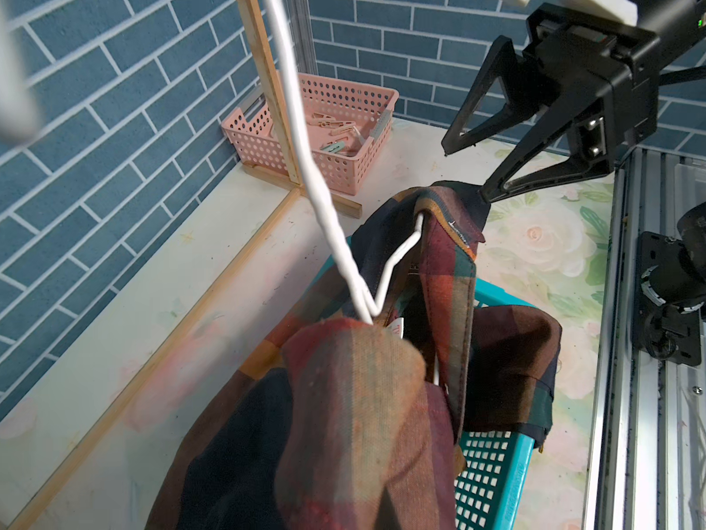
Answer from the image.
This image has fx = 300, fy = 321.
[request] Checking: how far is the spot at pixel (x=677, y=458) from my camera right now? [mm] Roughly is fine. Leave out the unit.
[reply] 327
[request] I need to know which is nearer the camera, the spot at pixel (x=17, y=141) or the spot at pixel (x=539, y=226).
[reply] spot at pixel (x=17, y=141)
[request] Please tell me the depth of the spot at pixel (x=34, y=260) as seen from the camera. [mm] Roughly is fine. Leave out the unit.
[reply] 389
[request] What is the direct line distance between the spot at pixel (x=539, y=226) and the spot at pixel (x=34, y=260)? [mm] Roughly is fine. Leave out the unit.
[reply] 742
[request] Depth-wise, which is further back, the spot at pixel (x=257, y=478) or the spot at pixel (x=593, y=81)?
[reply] spot at pixel (x=593, y=81)
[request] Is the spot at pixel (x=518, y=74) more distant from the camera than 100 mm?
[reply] Yes.
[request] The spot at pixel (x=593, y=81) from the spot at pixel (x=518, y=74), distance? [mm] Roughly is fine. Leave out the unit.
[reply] 65
